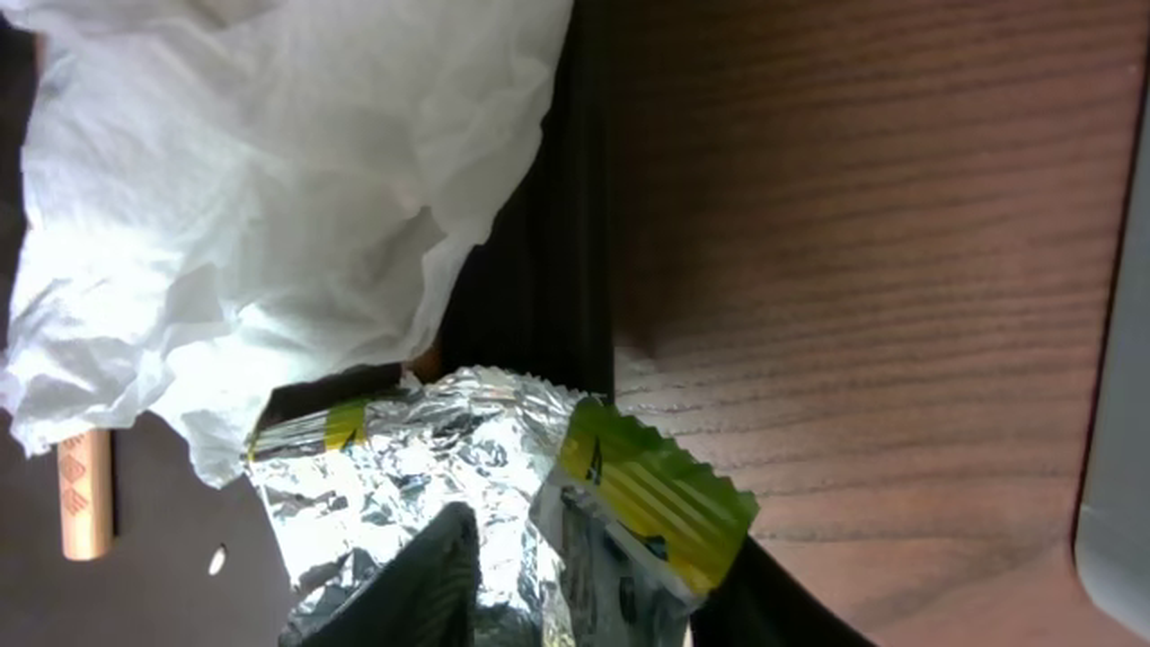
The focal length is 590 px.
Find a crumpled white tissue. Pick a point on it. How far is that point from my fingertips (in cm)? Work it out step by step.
Where the fingertips would meet: pixel (573, 531), depth ≈ 9.5 cm
Crumpled white tissue: pixel (270, 198), depth ≈ 8.5 cm
Forward = object depth - fingertip depth = 8.5 - 9.5 = -1.0 cm
Right of the fingertips ≈ -4.4 cm
Down from the fingertips ≈ -5.2 cm
Total distance = √(forward² + right² + down²) = √((-1.0)² + (-4.4)² + (-5.2)²) = 6.9 cm
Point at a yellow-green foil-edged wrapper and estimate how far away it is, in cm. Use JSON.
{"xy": [457, 448], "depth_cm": 10.7}
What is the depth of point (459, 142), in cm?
8.3
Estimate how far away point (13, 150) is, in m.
0.102
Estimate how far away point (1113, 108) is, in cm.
11.3
